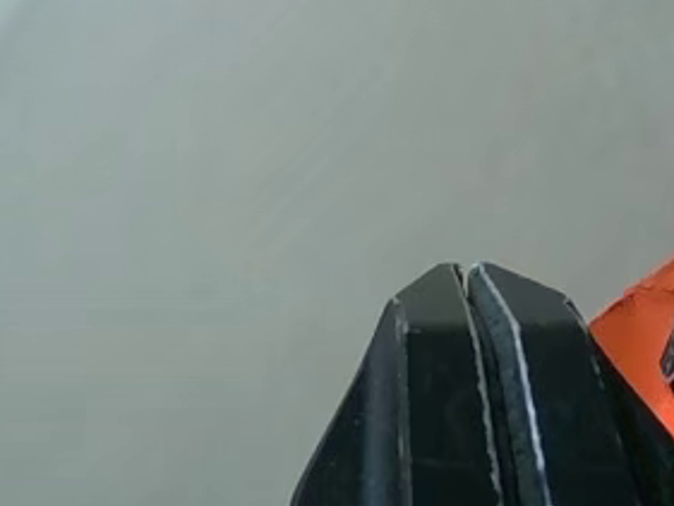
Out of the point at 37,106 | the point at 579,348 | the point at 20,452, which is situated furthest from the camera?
the point at 37,106

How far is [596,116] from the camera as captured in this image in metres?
0.166

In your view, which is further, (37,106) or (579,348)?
(37,106)

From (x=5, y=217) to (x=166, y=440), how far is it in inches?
2.09

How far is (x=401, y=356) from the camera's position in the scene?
0.074 metres

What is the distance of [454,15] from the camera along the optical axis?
0.595 feet

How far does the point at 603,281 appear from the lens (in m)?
0.147

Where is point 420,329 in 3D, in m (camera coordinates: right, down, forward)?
(0.007, 0.006, 0.077)

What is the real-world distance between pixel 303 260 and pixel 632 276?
0.174 feet

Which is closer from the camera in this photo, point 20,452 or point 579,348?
point 579,348

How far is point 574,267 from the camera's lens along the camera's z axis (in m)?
0.149

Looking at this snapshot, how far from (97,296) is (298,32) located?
65 millimetres

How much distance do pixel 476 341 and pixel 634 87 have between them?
109 millimetres

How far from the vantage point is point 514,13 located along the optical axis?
0.180 m

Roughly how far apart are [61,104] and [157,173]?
0.089ft

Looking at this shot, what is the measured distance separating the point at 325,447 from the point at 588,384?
0.021m

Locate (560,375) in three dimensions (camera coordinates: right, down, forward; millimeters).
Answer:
(17, 9, 70)

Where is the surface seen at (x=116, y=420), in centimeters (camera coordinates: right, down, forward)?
(-3.3, 2.5, 14.5)

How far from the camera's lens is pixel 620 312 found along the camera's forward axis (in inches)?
5.06

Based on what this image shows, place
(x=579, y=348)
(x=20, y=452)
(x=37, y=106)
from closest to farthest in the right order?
(x=579, y=348) → (x=20, y=452) → (x=37, y=106)

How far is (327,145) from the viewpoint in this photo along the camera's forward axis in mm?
168

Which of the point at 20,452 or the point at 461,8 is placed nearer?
the point at 20,452

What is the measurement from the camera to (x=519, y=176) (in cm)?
16.0
